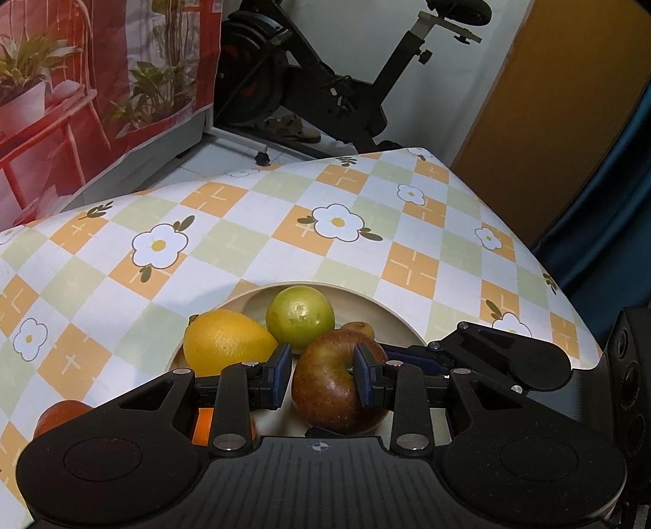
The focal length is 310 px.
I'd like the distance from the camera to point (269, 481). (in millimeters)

47 millimeters.

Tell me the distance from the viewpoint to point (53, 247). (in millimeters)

231 millimeters.

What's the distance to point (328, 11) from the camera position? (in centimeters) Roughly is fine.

96 centimeters.

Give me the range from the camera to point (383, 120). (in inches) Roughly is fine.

41 inches.

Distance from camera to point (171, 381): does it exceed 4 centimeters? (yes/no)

Yes.

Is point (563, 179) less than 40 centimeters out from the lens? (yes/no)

No.

